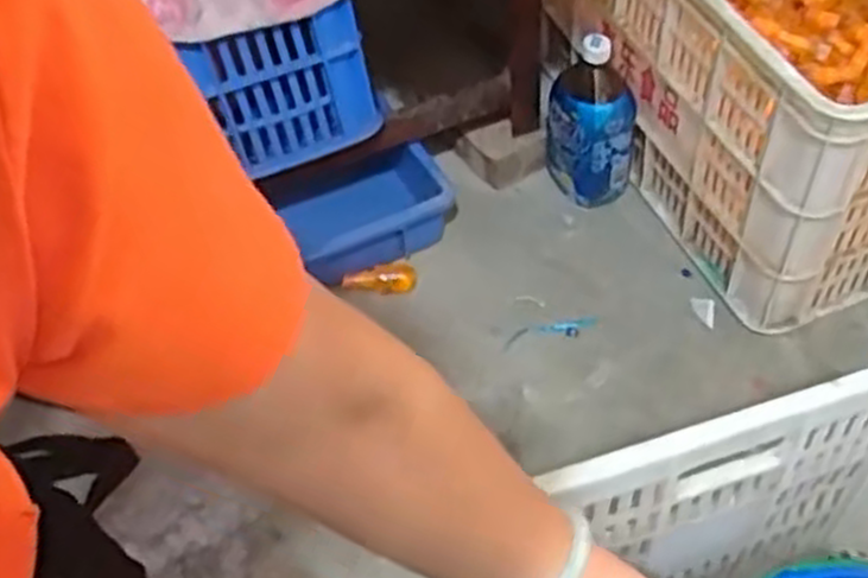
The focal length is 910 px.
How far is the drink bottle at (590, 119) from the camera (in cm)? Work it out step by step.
Opposite edges: (592, 31), (592, 208)
Actual size ~ 20.2 cm
Size in the image = 208 - 31 = 177 px
Distance from the camera = focal length * actual size / size in the image = 910 * 20.2 / 177 = 103.9 cm
